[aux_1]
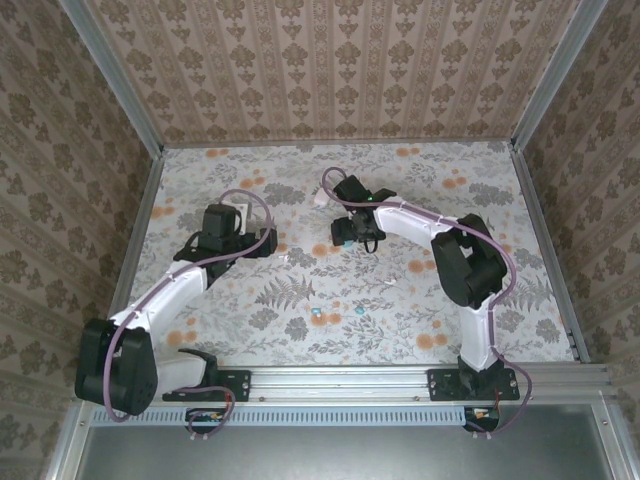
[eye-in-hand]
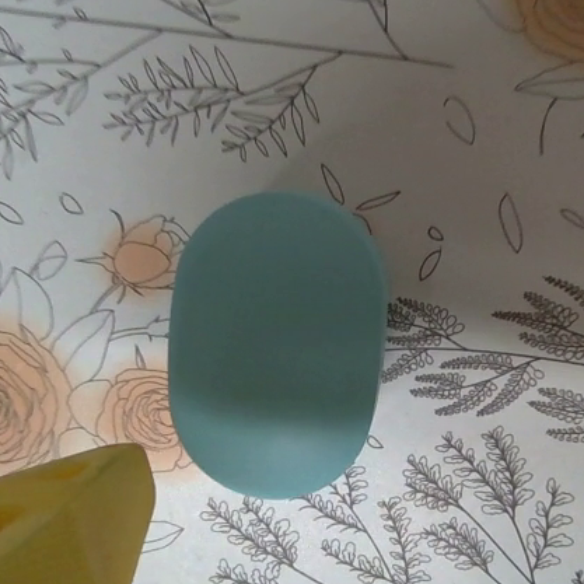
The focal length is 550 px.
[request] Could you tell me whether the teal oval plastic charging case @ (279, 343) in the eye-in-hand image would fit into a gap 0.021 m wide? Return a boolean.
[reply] false
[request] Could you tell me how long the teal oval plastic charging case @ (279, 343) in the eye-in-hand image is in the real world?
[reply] 0.057 m
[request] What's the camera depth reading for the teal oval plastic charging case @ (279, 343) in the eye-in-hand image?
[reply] 0.094 m
